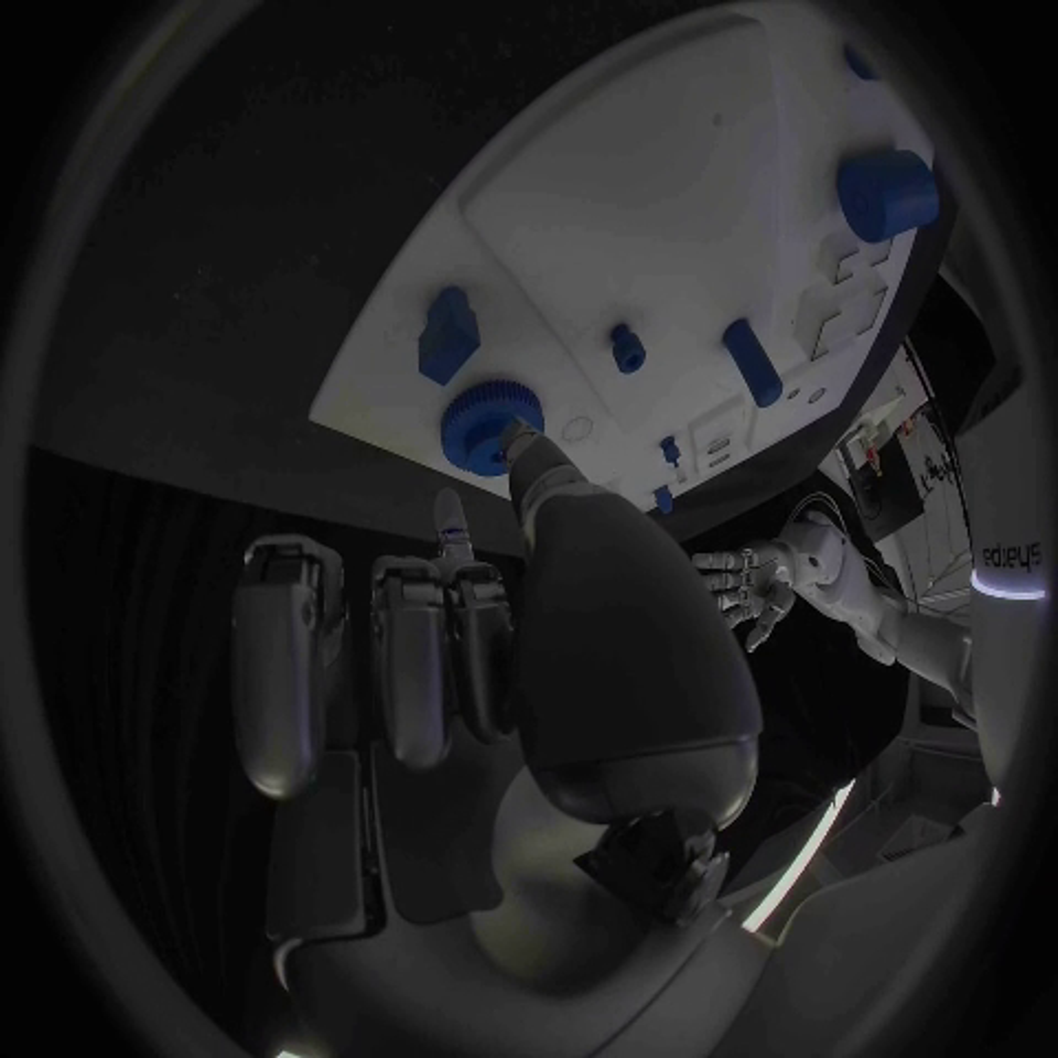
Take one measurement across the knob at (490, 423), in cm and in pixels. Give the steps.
Actual size ≈ 5.2 cm
Edge pixels: (455, 463), (524, 386)
Size in the image = sqrt((524 - 455)^2 + (463 - 386)^2) = 103 px
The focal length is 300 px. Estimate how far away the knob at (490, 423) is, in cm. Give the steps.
Distance = focal length * actual size / size in the image = 300 * 5.2 / 103 = 15.1 cm
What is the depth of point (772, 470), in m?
0.401
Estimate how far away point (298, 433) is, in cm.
13.8
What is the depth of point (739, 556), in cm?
35.7
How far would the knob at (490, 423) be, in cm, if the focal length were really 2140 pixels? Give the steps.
Distance = focal length * actual size / size in the image = 2140 * 5.2 / 103 = 108.0 cm
